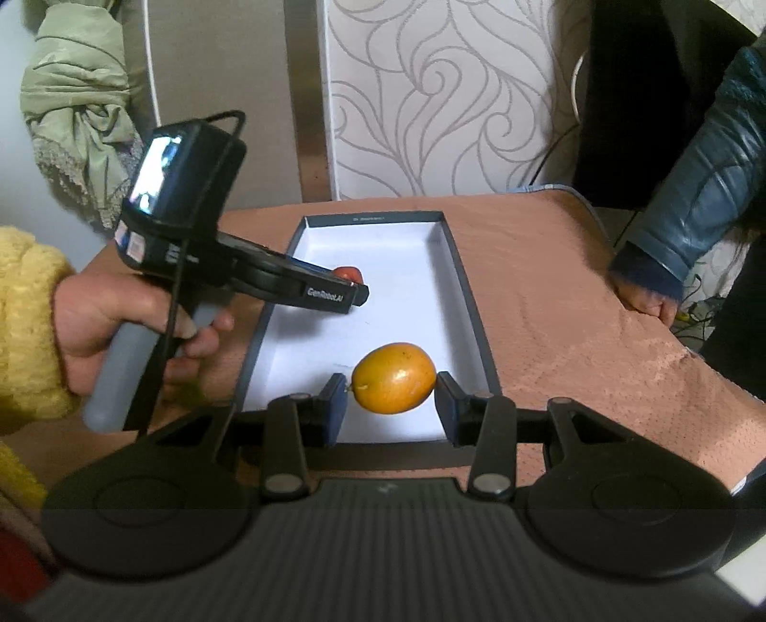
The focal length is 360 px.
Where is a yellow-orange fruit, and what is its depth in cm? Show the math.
Location: (395, 377)
Edges: (355, 398), (432, 360)
Span in pixels = sqrt((432 - 355)^2 + (398 - 360)^2) = 86 px
Actual span ≈ 3.5 cm
Depth = focal length * actual span / span in pixels = 360 * 3.5 / 86 = 14.7 cm
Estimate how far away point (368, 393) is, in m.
0.137
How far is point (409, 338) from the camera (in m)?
0.312
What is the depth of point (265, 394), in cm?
26.1
